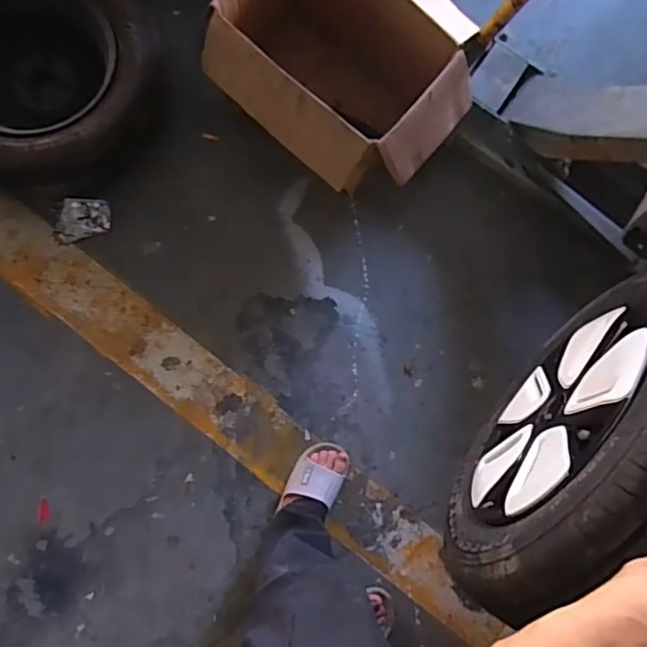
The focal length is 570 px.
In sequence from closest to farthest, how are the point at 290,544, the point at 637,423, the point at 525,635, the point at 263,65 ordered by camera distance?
the point at 525,635, the point at 637,423, the point at 290,544, the point at 263,65

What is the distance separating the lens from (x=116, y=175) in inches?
46.84

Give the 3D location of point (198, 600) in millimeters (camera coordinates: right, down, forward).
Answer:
(-255, 566, 1141)

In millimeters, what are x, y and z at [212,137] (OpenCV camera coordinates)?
(-245, -409, 1266)

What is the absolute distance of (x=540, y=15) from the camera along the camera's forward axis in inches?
55.93

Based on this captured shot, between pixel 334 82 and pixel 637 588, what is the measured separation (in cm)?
118.6

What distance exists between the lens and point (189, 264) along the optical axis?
1246mm

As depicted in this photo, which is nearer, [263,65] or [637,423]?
[637,423]

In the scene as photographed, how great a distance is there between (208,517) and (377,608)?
39.7 centimetres

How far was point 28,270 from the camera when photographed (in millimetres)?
1178

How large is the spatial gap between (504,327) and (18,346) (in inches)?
40.92

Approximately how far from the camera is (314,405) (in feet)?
4.05

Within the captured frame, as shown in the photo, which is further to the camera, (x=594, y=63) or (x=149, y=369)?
(x=594, y=63)

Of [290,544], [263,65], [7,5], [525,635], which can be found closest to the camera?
[525,635]

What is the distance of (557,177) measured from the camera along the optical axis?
50.61 inches

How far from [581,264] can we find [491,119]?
0.39 m

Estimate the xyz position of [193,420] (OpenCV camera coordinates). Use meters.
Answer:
(-0.275, 0.205, 1.189)

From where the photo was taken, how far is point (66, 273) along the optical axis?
119.9 centimetres

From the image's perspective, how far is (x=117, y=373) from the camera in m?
1.18

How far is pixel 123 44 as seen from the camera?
44.62 inches

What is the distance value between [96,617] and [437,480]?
2.474 ft

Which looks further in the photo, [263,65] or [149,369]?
[149,369]

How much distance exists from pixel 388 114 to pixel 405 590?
1037mm
